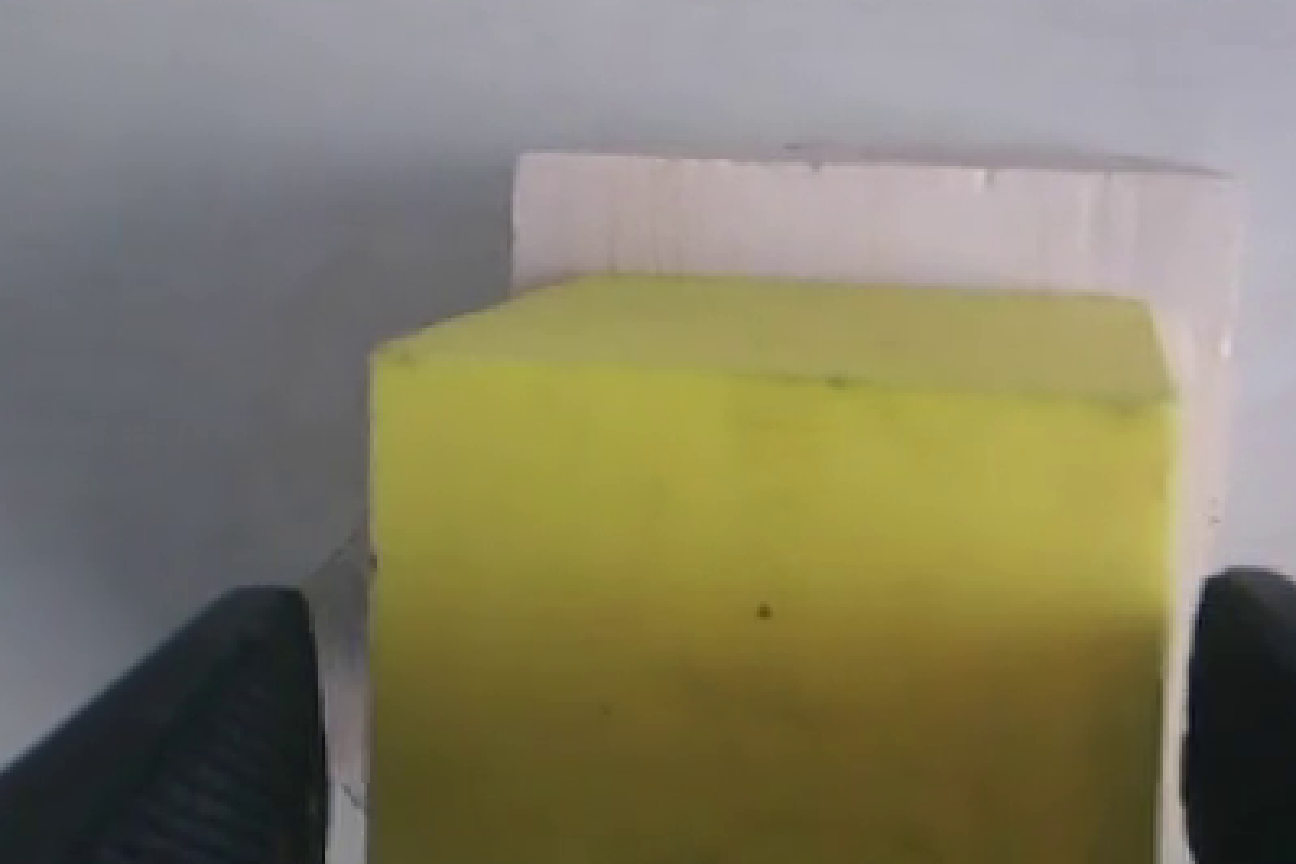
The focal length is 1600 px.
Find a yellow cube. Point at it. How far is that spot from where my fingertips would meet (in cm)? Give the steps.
Where the fingertips would meet: pixel (757, 701), depth ≈ 12.0 cm
Yellow cube: pixel (774, 599), depth ≈ 11.6 cm
Forward = object depth - fingertip depth = 11.6 - 12.0 = -0.4 cm
Right of the fingertips ≈ 0.1 cm
Down from the fingertips ≈ -0.8 cm
Total distance = sqrt(forward^2 + right^2 + down^2) = sqrt((-0.4)^2 + 0.1^2 + (-0.8)^2) = 0.9 cm
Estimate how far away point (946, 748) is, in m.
0.11
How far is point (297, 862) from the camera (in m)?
0.11
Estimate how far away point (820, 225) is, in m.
0.17
